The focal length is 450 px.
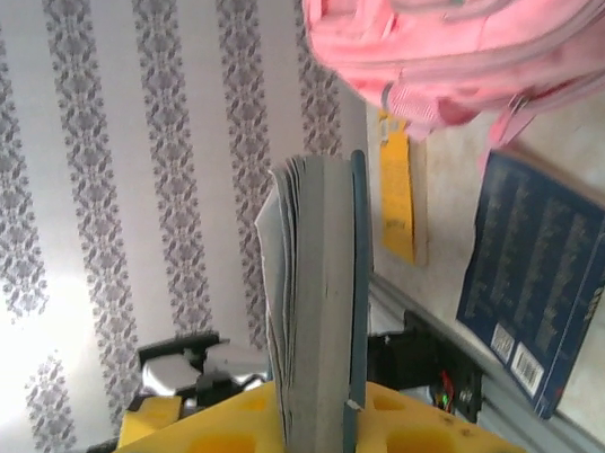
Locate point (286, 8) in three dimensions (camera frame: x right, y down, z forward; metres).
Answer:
(-0.028, -0.380, 0.779)

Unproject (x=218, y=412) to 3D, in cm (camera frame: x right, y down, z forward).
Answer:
(-1.5, 3.2, 7.6)

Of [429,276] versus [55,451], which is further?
[55,451]

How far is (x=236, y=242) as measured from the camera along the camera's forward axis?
0.82 m

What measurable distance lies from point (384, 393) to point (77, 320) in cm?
83.6

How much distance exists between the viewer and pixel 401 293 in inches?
26.59

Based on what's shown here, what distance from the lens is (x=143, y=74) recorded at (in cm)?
75.8

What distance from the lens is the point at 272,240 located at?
0.08m

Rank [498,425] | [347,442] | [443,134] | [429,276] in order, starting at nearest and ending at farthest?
[347,442], [498,425], [443,134], [429,276]

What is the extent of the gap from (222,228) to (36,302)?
347mm

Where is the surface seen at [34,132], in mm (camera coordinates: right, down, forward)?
(-440, -155, 744)

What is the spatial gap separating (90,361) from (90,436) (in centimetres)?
14.7

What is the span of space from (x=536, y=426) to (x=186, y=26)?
755 millimetres

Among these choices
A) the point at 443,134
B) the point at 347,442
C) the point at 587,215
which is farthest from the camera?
the point at 443,134

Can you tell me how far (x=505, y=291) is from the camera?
379mm

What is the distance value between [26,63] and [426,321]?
73.5 cm

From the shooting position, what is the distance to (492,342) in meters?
0.40

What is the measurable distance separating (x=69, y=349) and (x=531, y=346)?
76.5 centimetres

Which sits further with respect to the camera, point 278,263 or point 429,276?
point 429,276

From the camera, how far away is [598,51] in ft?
0.69

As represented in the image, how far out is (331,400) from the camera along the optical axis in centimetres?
7.1

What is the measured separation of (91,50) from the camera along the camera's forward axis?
741 millimetres
